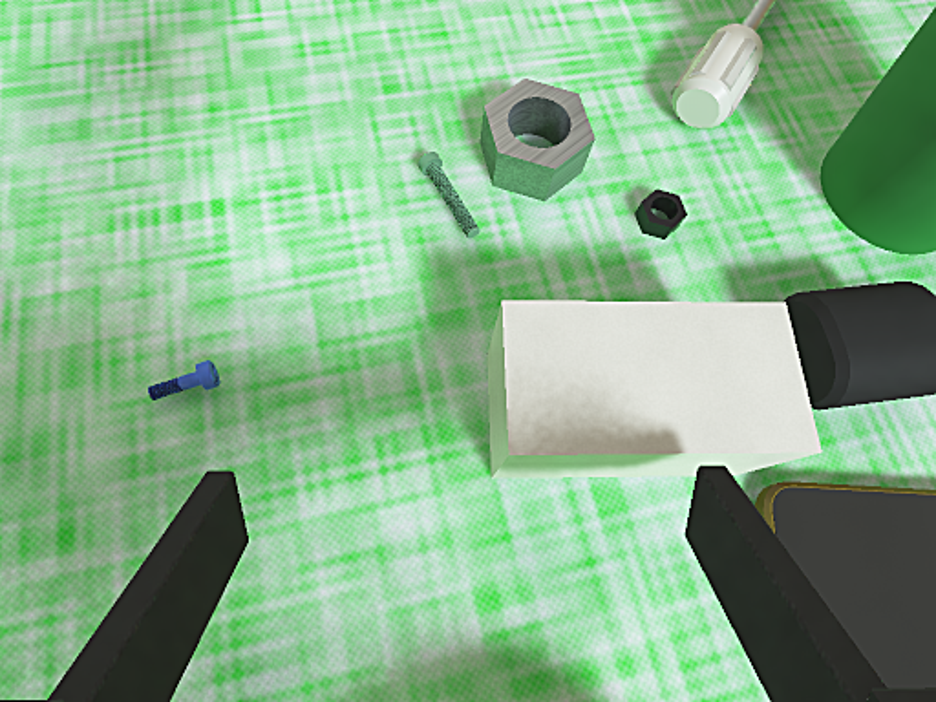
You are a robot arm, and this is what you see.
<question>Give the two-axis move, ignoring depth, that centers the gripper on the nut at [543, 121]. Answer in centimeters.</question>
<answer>right: 3.3 and up: 8.3</answer>
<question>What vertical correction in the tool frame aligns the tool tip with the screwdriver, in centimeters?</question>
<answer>up: 10.2</answer>
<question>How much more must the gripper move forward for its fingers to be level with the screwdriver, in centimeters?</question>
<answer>13.7</answer>
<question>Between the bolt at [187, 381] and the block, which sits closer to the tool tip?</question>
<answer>block</answer>
